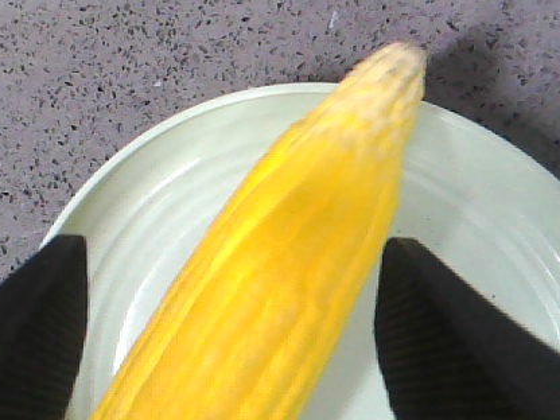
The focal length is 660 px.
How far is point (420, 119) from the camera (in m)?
0.197
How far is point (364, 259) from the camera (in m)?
0.168
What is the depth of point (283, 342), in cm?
15.8
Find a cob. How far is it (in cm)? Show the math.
Pixel: (214, 382)
Opposite edges: (206, 234), (346, 318)
Size in the image = sqrt((346 - 206)**2 + (318 - 234)**2) = 163 px
Actual size ~ 4.1 cm
Distance from the camera = focal length * actual size / size in the image = 660 * 4.1 / 163 = 16.6 cm
